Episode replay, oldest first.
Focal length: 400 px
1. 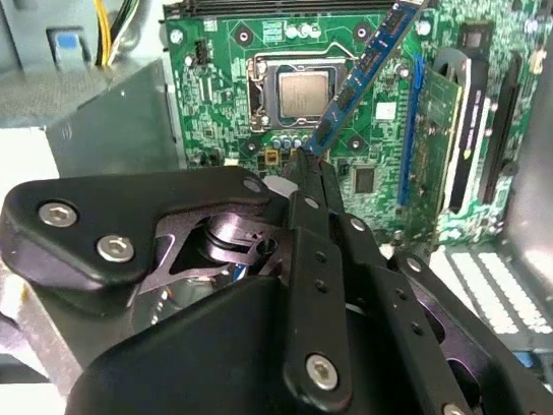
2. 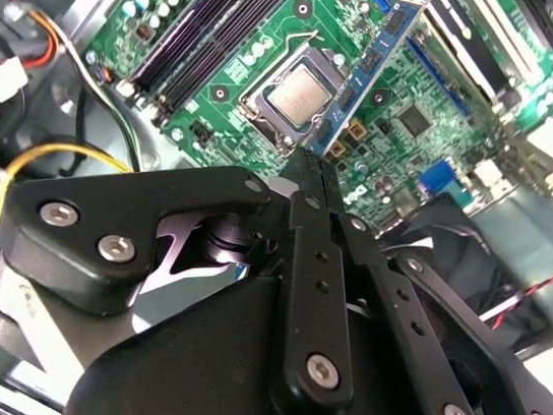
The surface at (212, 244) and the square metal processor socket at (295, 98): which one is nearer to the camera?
the surface at (212, 244)
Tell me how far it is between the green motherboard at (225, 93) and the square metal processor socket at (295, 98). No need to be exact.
5 cm
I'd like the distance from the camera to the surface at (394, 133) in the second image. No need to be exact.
28 cm
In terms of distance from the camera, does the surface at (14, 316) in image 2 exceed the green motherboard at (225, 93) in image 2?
nope
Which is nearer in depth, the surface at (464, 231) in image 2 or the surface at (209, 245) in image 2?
the surface at (209, 245) in image 2
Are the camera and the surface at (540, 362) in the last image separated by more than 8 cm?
yep
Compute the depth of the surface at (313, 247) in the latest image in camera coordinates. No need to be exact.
10 cm
